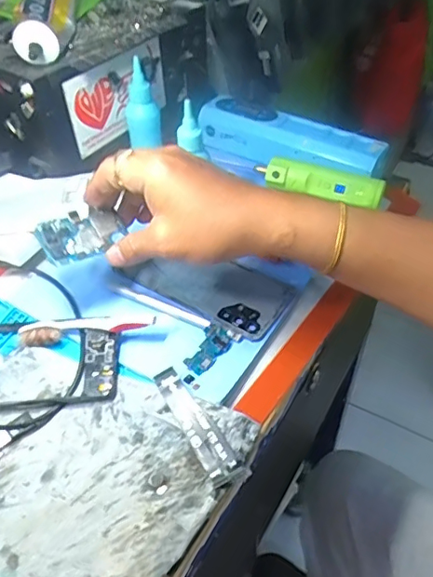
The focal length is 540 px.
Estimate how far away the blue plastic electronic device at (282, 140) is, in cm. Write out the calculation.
Edge pixels: (197, 120), (383, 171)
True size ≈ 20.8 cm
Apparent size = √((383 − 197)² + (171 − 120)²) = 193 px
Depth = focal length × true size / apparent size = 540 × 20.8 / 193 = 58.2 cm
